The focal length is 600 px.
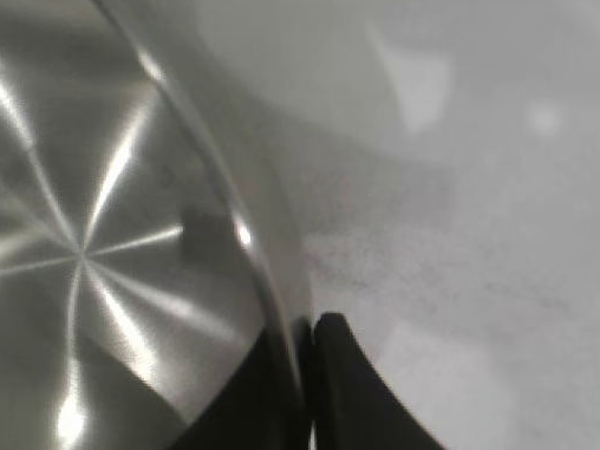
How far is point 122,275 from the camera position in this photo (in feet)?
0.59

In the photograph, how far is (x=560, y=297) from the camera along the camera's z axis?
19.6 centimetres

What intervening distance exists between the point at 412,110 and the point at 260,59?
0.06 meters

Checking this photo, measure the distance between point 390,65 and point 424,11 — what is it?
20 millimetres

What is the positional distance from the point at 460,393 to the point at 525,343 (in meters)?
0.03

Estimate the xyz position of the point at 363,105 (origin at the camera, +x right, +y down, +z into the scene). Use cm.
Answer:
(2.2, -4.1, 20.5)

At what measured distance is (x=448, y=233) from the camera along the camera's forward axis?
0.20 metres

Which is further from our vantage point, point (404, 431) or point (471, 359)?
point (471, 359)

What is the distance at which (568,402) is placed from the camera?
20.2 centimetres

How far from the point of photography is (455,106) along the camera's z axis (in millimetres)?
194

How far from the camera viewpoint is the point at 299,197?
22.1cm

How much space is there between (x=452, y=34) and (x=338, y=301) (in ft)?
0.33

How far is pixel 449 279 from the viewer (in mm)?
207

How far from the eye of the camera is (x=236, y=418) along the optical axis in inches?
3.28

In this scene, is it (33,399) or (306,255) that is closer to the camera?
(33,399)

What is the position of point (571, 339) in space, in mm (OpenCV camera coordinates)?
(88, 37, 198)

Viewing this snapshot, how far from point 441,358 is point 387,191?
0.203 feet

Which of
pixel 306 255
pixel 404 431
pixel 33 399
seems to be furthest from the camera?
pixel 306 255

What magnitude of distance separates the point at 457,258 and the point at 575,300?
39 millimetres

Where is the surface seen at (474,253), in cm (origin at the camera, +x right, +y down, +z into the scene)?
(5.8, 0.9, 20.3)

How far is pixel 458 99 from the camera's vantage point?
0.19 m

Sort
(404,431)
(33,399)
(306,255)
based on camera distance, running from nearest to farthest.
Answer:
(404,431), (33,399), (306,255)
